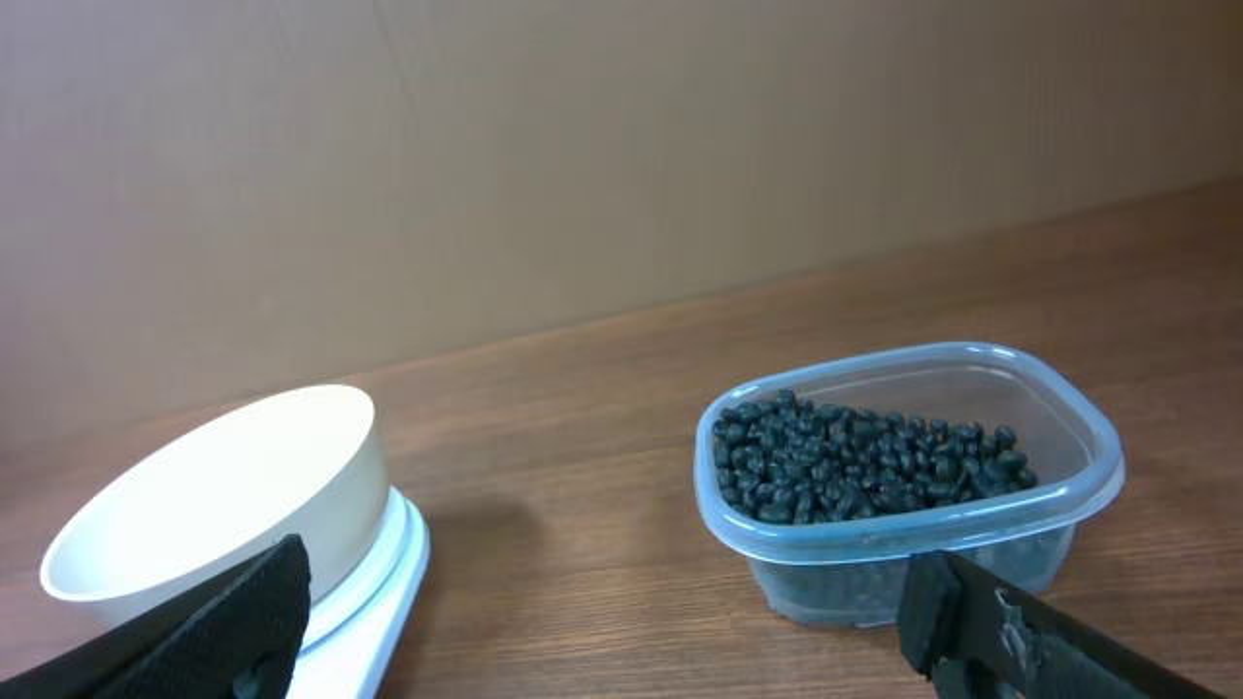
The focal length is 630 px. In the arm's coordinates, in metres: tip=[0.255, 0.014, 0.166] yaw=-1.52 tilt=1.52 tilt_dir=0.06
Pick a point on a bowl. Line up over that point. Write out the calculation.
Bowl: at (826, 565)
Going straight down, the gripper lands: below the image
Gap right in the image ≈ 0.047 m
Gap up in the image ≈ 0.106 m
Image right, in the arm's axes = (cos(yaw), sin(yaw)) = (cos(-1.52), sin(-1.52)) = (0.051, -0.999)
Image up, in the arm's axes = (-sin(yaw), cos(yaw)) = (0.999, 0.051)
Move = gap right × image right + gap up × image up = 0.047 × (0.051, -0.999) + 0.106 × (0.999, 0.051) = (0.108, -0.042) m
New position = tip + move = (0.255, 0.014) + (0.108, -0.042) = (0.363, -0.028) m
Distance to move = √(0.108² + (-0.042)²) = 0.116 m
Already lined up (within 0.02 m)? 0.116 ≥ 0.02, so no
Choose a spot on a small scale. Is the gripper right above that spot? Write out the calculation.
Small scale: at (356, 622)
Going straight down, the gripper lands: below the image
Gap right in the image ≈ -0.182 m
Gap up in the image ≈ 0.151 m
Image right, in the arm's axes = (cos(yaw), sin(yaw)) = (cos(-1.52), sin(-1.52)) = (0.051, -0.999)
Image up, in the arm's axes = (-sin(yaw), cos(yaw)) = (0.999, 0.051)
Move = gap right × image right + gap up × image up = -0.182 × (0.051, -0.999) + 0.151 × (0.999, 0.051) = (0.142, 0.190) m
New position = tip + move = (0.255, 0.014) + (0.142, 0.190) = (0.397, 0.204) m
Distance to move = √(0.142² + 0.190²) = 0.237 m
Lined up (within 0.02 m)? 0.237 ≥ 0.02, so no
